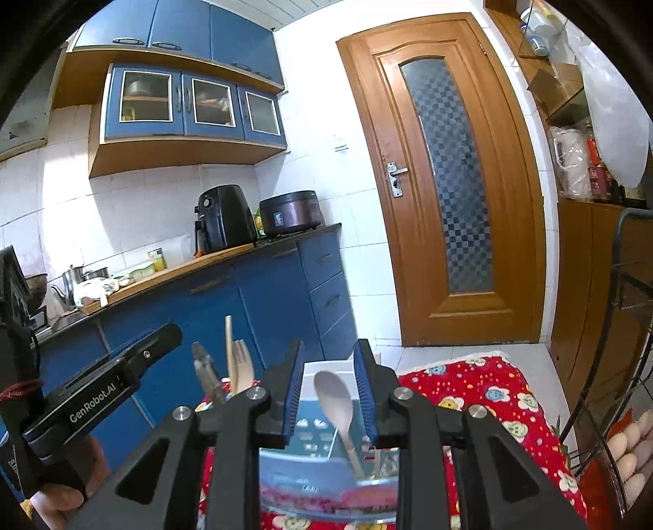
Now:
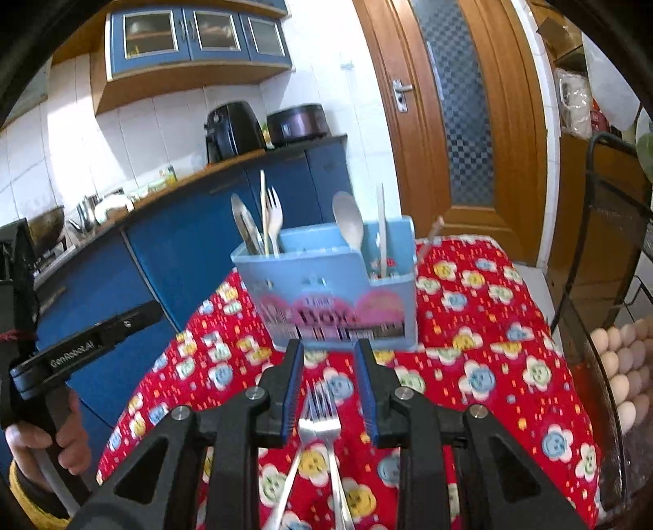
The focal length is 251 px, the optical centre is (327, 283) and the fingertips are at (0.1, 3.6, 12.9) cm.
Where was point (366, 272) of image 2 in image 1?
[352, 476]
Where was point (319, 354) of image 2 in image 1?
[301, 522]
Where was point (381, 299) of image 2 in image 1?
[370, 492]
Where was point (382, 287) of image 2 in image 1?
[370, 486]
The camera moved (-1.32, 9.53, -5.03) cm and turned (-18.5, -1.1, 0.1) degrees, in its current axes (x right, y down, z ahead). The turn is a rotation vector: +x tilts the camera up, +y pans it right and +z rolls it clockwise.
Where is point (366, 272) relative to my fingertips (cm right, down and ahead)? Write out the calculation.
In image 1: (352, 476)
Lens distortion: too large to triangulate
Estimated depth ≈ 22.3 cm
Right of the camera = (x − centre x) × depth ÷ focal length = (366 − 327) × 22.3 ÷ 251 = 3.5 cm
Down from the camera = (y − centre y) × depth ÷ focal length = (272 − 283) × 22.3 ÷ 251 = -1.0 cm
From the fingertips = (right, down, depth) − fingertips = (3.5, -1.0, 22.3) − (0.1, 3.6, 12.9) = (3.4, -4.6, 9.4) cm
Between the fingers? no
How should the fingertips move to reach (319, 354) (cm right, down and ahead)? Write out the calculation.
In image 1: (301, 522)
Lens distortion: too large to triangulate
Estimated depth ≈ 28.2 cm
Right of the camera ≈ -0.9 cm
Down from the camera ≈ 8.2 cm
From the fingertips = (right, down, depth) − fingertips = (-0.9, 8.2, 28.2) − (0.1, 3.6, 12.9) = (-1.0, 4.6, 15.3) cm
Between the fingers? no
